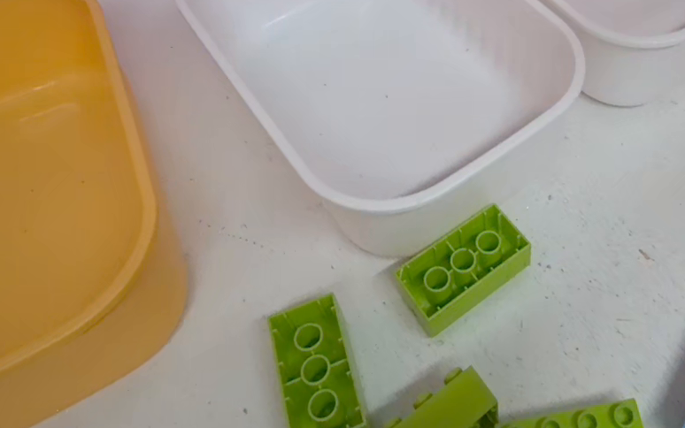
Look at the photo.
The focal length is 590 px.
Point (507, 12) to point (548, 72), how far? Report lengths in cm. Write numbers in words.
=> Five centimetres.
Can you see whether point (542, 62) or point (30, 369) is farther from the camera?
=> Point (542, 62).
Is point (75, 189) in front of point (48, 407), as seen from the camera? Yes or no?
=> No.
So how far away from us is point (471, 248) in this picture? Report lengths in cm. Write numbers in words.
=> Thirty-one centimetres.
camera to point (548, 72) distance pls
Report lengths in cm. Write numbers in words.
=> Thirty-three centimetres.
